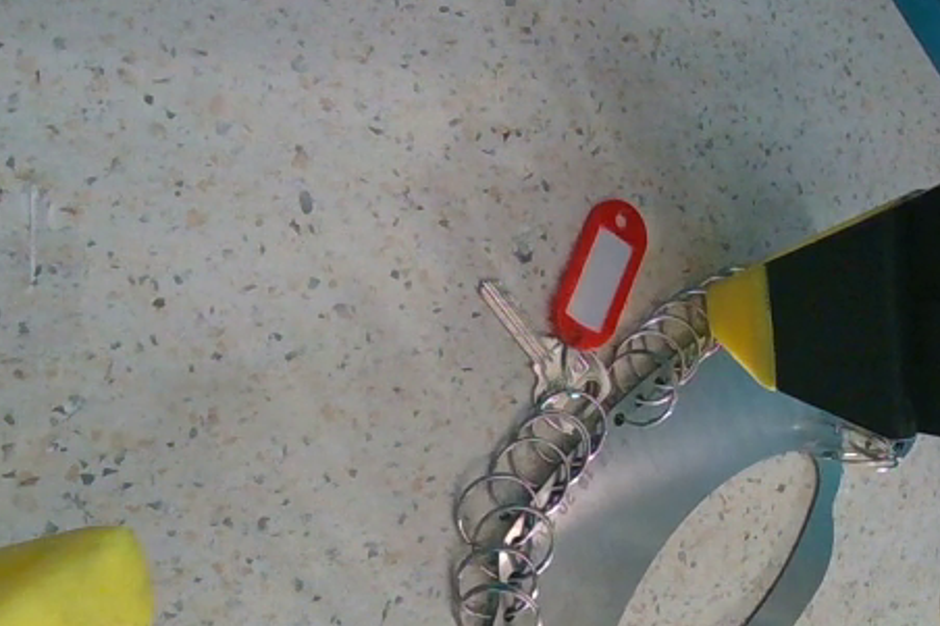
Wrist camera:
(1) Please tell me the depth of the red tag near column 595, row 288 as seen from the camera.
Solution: Roughly 0.246m from the viewpoint.
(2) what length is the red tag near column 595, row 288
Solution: Maybe 0.048m.
